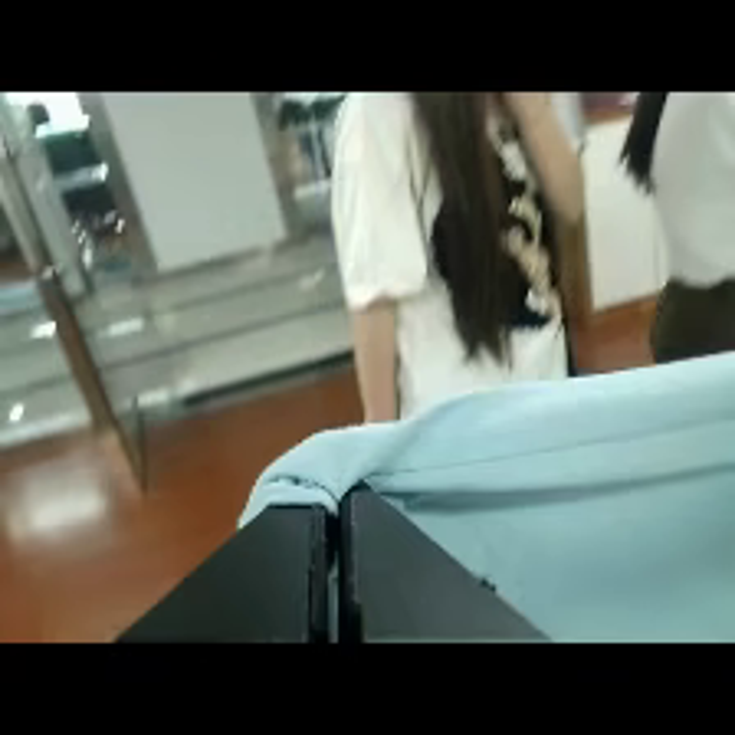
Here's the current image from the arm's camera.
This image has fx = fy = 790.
Measure how far the spot at (483, 306) and the spot at (464, 247) are from each other. Answer in cm. Tell me briefly.
Answer:
Straight line: 9.3 cm.
How far away does the spot at (411, 247) sit from the point where this was shot (cm)? Tell me briefly.
Answer:
About 109.5 cm from the camera.
camera to the spot at (405, 270) distance pls
Answer in cm. Answer in a sentence.
Answer:
It's about 109.9 cm away.
I'd like the distance from the camera to the spot at (464, 247). Answer in cm. Answer in a sentence.
Answer:
The depth is 111.4 cm.
what is distance of the spot at (483, 306) to the camera
Answer in cm. Tell me briefly.
Answer:
Maybe 114.8 cm.
